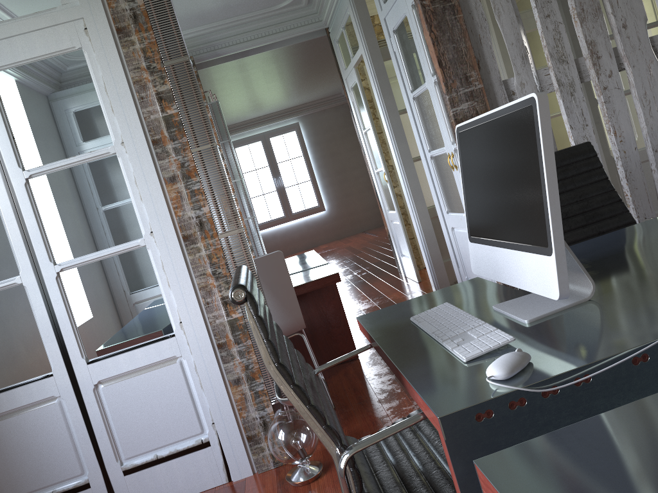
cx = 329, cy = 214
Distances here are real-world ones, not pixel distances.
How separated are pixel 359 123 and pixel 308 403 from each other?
506 centimetres

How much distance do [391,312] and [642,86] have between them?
1.87 meters

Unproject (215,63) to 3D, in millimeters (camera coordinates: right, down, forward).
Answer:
(-1235, -1651, 6193)

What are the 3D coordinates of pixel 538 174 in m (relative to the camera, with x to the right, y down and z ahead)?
(0.42, -0.08, 1.15)

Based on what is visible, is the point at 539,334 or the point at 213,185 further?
the point at 213,185

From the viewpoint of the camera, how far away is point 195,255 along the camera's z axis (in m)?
2.54

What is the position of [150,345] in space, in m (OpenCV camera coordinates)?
(-0.80, 0.58, 2.55)

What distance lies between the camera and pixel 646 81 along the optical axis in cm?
272

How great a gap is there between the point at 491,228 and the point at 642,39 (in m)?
1.91

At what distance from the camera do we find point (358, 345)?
13.5 ft

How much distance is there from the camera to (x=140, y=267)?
2554 mm

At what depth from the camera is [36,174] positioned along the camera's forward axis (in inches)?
98.2

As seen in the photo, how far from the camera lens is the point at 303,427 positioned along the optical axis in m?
2.35

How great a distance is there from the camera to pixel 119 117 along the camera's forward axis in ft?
8.23

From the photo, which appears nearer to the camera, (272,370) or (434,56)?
(272,370)

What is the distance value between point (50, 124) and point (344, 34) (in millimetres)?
3498

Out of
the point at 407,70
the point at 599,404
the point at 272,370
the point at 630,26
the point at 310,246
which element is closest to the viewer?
the point at 599,404

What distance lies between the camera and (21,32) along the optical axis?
2459mm

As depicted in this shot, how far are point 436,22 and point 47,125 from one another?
5.86 feet

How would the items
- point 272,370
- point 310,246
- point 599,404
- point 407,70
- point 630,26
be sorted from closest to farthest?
point 599,404
point 272,370
point 630,26
point 407,70
point 310,246

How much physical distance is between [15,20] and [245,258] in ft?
4.71

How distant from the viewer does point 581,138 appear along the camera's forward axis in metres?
2.69
